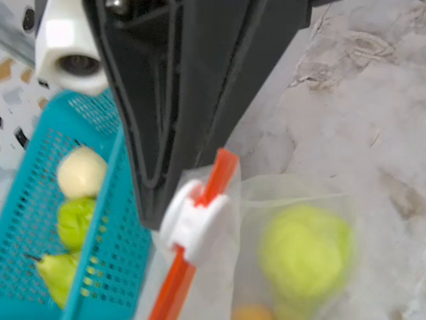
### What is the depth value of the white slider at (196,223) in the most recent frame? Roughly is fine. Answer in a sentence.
The camera is separated from the white slider at (196,223) in the most recent frame by 10 cm.

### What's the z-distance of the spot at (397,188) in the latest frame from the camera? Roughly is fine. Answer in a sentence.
The spot at (397,188) in the latest frame is at a depth of 31 cm.

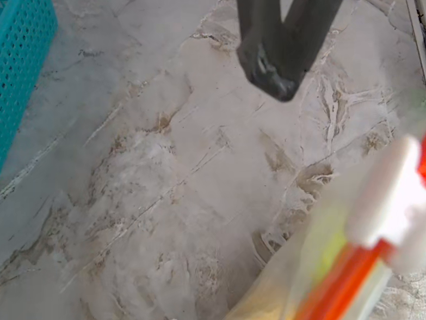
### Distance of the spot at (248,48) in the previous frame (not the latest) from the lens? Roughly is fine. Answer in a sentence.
Seen from the camera, the spot at (248,48) in the previous frame (not the latest) lies at a depth of 11 cm.

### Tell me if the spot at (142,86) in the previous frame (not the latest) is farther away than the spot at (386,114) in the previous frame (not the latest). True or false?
false

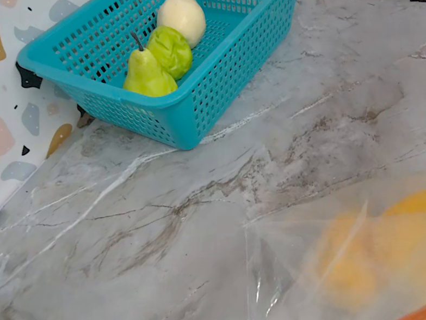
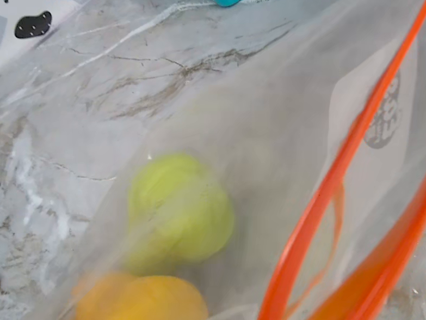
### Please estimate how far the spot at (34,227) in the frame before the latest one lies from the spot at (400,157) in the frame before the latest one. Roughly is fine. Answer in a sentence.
The distance separating the spot at (34,227) in the frame before the latest one and the spot at (400,157) in the frame before the latest one is roughly 42 cm.

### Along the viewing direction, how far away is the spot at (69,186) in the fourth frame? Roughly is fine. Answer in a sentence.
From where the picture was taken, the spot at (69,186) in the fourth frame is about 35 cm away.

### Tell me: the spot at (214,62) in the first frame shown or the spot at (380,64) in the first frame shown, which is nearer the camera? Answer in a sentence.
Of the spot at (214,62) in the first frame shown and the spot at (380,64) in the first frame shown, the camera is closer to the spot at (214,62) in the first frame shown.

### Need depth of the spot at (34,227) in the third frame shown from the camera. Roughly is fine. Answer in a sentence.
Looking through the camera, the spot at (34,227) in the third frame shown is about 45 cm away.

